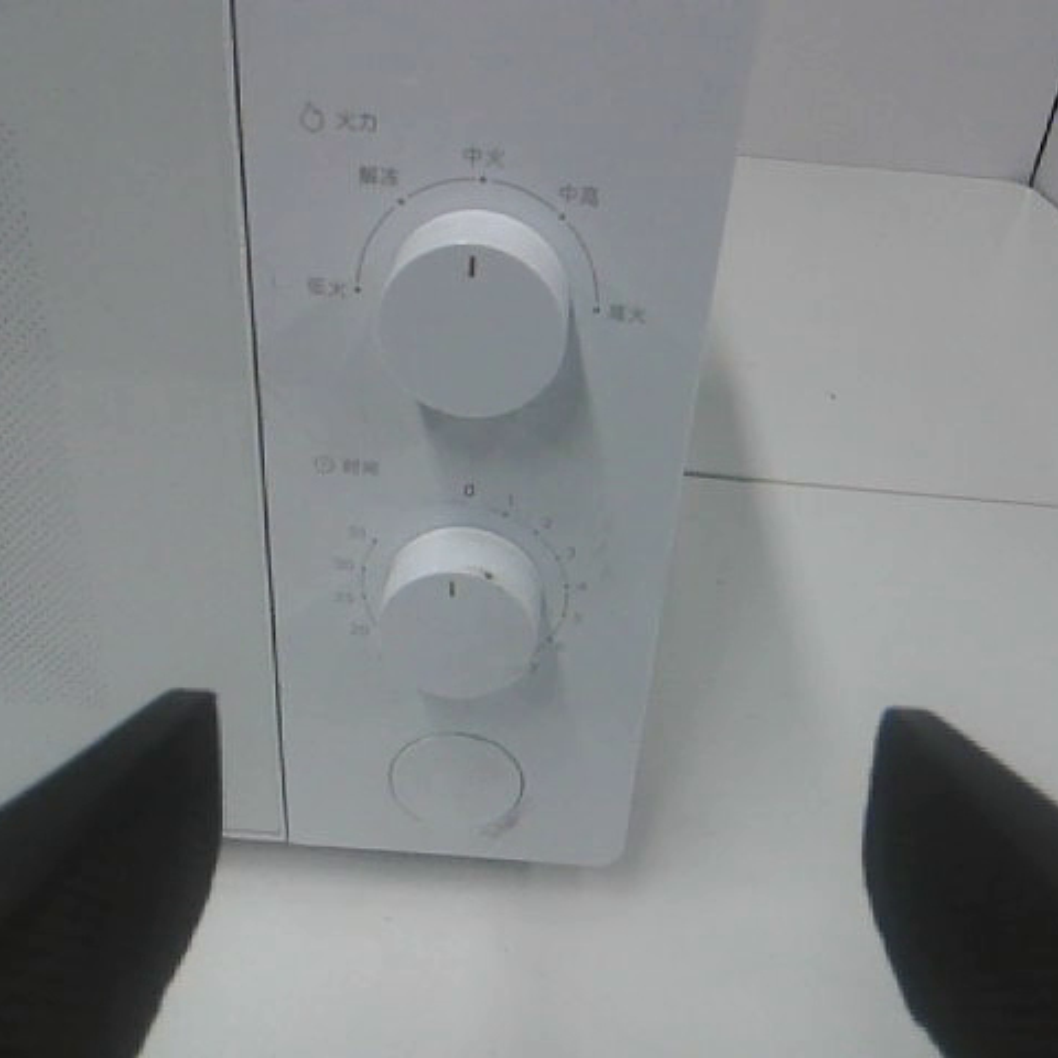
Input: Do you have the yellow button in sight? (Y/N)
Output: N
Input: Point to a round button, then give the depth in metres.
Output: <459, 781>, 0.29 m
